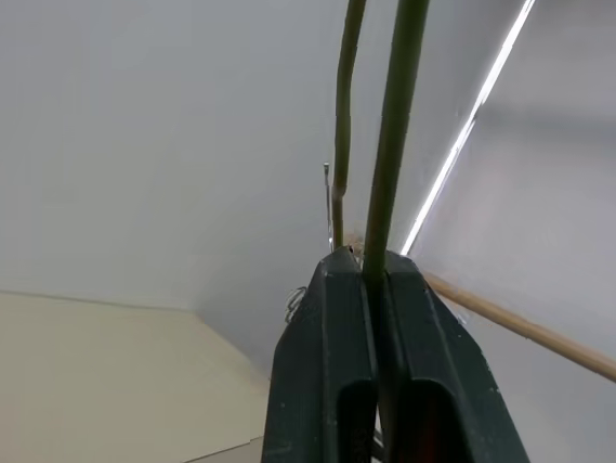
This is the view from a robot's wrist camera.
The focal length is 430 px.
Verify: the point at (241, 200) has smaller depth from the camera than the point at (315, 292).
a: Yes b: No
b: No

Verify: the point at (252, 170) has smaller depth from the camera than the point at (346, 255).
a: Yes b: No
b: No

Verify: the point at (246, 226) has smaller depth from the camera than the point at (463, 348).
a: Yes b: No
b: No

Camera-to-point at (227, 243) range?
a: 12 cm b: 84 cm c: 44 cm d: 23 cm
b: 84 cm

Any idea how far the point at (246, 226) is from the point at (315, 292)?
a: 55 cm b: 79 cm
b: 79 cm

